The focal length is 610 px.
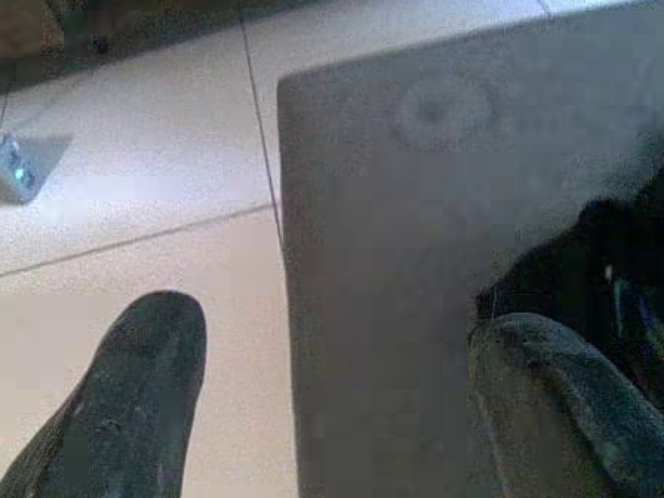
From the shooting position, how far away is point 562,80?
528 millimetres

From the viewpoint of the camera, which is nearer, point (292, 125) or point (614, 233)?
point (614, 233)

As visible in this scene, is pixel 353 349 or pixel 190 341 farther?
pixel 353 349

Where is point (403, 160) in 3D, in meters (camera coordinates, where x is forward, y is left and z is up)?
(0.509, -0.058, 0.073)

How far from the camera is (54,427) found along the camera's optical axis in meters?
0.06

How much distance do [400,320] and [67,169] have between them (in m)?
0.96

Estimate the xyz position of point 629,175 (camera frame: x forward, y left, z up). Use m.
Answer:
(0.456, -0.215, 0.053)

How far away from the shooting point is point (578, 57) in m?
0.54

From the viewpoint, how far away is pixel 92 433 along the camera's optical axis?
0.06 meters

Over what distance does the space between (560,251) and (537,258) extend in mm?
16

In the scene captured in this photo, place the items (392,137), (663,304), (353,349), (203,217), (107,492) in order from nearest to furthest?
(107,492) → (663,304) → (353,349) → (392,137) → (203,217)

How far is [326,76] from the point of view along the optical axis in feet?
2.00

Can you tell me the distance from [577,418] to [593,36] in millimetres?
566

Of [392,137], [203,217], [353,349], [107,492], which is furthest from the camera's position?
[203,217]

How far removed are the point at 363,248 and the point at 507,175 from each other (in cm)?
12.5

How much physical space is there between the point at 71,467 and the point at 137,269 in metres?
0.98

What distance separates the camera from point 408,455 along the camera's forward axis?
38.0 cm

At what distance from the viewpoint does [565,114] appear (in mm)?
502

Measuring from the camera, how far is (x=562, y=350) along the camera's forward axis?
8.4 centimetres

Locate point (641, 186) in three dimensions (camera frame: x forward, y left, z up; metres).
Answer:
(0.449, -0.221, 0.045)

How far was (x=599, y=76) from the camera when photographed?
0.52 m

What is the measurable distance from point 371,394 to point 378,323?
0.173 ft
